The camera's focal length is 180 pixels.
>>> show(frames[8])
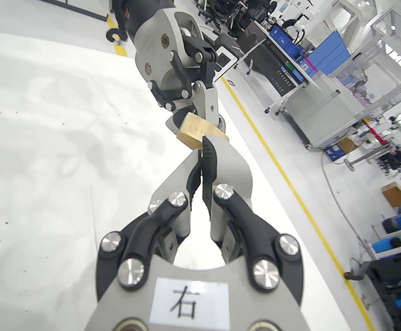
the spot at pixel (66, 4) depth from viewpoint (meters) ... 1.50
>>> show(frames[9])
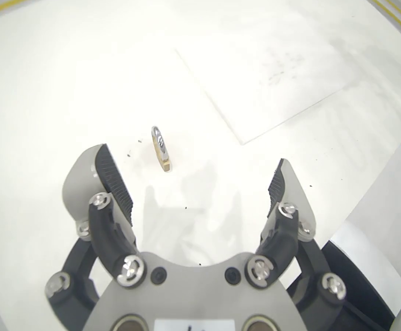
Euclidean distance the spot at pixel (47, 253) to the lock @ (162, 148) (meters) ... 0.17
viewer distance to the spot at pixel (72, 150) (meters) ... 0.22
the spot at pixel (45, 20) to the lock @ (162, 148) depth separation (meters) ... 0.05
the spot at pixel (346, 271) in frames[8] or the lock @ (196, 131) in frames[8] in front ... lock @ (196, 131) in frames[8]
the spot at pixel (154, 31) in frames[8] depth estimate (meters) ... 0.15
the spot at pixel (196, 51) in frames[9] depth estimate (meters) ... 0.28
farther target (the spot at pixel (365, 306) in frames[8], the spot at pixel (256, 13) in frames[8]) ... spot at pixel (256, 13) in frames[8]
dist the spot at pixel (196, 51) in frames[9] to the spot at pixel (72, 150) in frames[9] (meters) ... 0.24
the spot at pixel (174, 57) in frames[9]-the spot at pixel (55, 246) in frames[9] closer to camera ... spot at pixel (55, 246) in frames[9]
